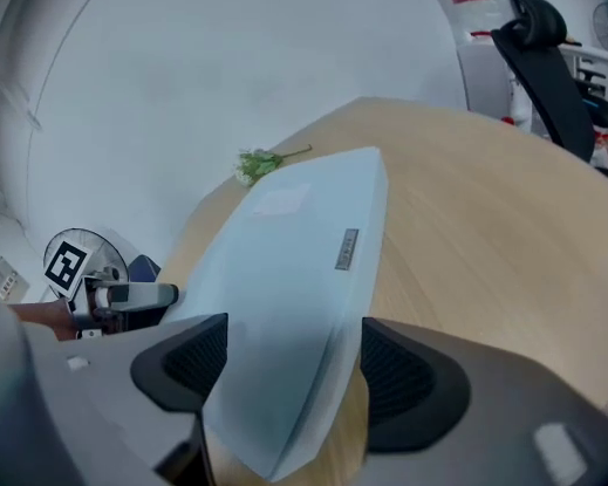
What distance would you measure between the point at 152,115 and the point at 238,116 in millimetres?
416

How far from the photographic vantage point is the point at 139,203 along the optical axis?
2.631 ft

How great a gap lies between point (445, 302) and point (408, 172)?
0.189 m

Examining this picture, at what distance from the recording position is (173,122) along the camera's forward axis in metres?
0.578

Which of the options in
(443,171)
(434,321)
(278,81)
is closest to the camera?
(434,321)

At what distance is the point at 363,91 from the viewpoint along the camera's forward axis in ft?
1.996

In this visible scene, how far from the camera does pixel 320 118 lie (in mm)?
665

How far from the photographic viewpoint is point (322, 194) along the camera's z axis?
145mm

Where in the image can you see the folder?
(298, 267)

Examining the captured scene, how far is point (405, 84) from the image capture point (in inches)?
22.98

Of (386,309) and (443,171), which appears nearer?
(386,309)

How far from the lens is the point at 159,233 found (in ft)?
3.185

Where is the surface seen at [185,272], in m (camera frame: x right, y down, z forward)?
(-0.334, 0.087, 0.443)

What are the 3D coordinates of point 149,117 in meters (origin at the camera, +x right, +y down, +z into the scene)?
(-0.702, -0.567, 0.528)

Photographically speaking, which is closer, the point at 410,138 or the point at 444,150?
the point at 444,150

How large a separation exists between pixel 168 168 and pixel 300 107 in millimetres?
711

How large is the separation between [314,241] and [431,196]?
0.166 m

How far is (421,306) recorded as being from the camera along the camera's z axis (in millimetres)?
125
